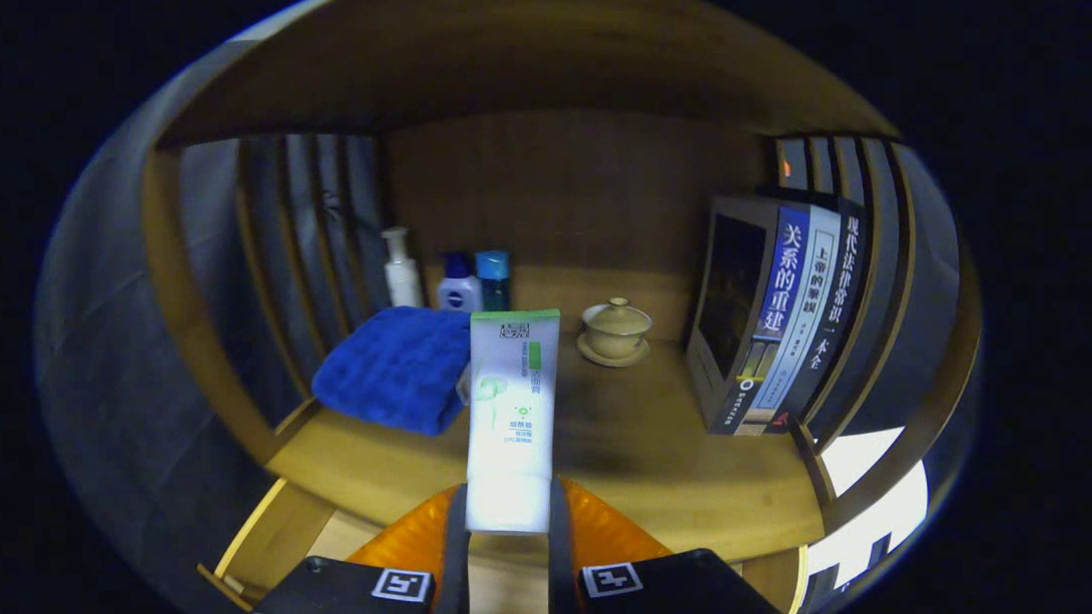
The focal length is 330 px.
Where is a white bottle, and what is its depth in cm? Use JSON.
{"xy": [403, 269], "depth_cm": 43.1}
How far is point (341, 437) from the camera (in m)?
0.304
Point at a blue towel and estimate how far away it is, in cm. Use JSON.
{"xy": [390, 373], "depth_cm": 31.6}
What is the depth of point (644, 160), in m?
0.305
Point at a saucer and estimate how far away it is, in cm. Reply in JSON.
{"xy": [639, 355], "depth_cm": 39.3}
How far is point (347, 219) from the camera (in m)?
0.349
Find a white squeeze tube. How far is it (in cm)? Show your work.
Pixel: (514, 335)
Edge pixels: (470, 420), (552, 422)
Size in pixels = √((552 - 470)² + (422 - 420)²) = 82 px
Real size ≈ 3.3 cm
Depth = focal length · real size / size in pixels = 330 · 3.3 / 82 = 13.3 cm
